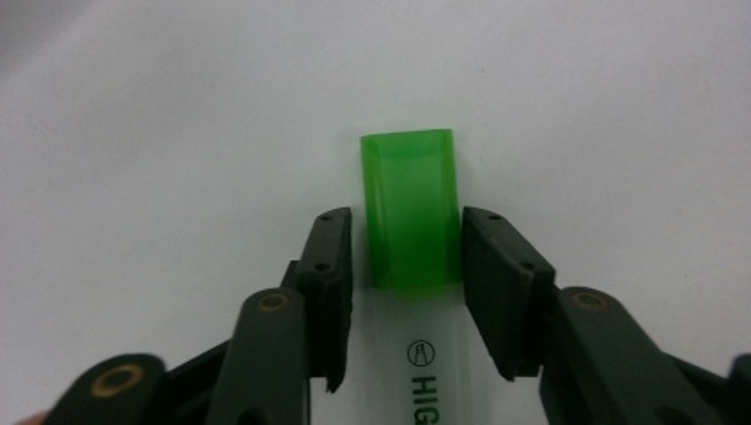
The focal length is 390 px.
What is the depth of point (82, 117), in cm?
11.0
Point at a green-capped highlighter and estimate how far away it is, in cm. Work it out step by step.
Location: (408, 158)
Endpoints: (372, 279), (458, 275)
Size in pixels = sqrt((458 - 372)**2 + (279 - 275)**2) = 86 px
True size ~ 2.1 cm
Depth = focal length * true size / size in pixels = 390 * 2.1 / 86 = 9.5 cm
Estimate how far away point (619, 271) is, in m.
0.114
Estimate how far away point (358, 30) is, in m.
0.108
